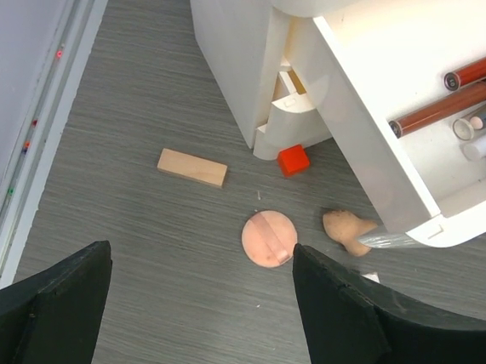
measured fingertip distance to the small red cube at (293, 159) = 26.7 cm.
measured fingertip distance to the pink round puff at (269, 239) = 24.9 cm.
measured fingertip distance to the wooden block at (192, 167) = 26.5 cm.
